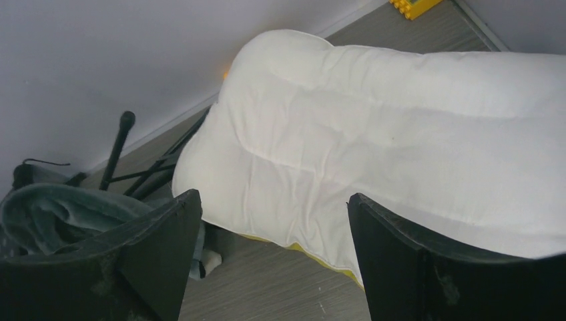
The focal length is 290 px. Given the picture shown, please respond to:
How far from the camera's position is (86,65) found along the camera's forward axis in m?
0.48

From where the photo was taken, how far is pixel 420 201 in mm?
319

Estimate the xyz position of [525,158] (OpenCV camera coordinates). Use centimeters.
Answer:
(24.6, -0.6, 28.5)

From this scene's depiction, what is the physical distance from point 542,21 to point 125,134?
1.858 ft

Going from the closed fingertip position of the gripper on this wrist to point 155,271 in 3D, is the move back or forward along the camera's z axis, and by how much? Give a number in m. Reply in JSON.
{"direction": "back", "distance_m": 0.055}

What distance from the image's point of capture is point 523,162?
0.935 ft

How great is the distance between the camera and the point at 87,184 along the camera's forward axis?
717 millimetres

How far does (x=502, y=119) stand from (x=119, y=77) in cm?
58.8

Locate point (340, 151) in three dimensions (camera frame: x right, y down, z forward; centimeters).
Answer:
(8.0, -1.7, 38.4)

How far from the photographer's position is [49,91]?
50.3 centimetres

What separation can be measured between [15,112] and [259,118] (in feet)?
1.50

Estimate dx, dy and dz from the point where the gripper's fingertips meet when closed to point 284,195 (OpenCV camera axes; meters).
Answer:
(0.009, 0.025, 0.248)

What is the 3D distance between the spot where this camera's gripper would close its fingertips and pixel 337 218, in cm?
22.7

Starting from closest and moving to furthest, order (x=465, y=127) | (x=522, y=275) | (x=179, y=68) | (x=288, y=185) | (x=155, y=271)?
(x=522, y=275)
(x=155, y=271)
(x=465, y=127)
(x=288, y=185)
(x=179, y=68)

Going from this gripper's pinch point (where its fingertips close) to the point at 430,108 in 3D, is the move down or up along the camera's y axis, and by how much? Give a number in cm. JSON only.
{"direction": "up", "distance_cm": 8.5}

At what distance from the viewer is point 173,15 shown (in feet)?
1.50

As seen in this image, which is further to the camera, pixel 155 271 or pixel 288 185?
pixel 288 185

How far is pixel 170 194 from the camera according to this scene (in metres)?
0.57

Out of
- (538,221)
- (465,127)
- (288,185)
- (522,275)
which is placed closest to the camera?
(522,275)

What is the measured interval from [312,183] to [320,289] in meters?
0.16

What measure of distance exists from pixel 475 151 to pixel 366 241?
0.26 m

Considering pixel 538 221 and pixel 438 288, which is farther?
pixel 538 221

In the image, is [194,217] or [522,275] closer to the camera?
[522,275]

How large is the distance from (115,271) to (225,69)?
56.9 centimetres

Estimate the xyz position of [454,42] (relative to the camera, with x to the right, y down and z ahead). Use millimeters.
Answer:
(278, -192, 453)

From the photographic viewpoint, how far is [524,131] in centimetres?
29.5

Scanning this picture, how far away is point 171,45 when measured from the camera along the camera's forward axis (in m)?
0.50
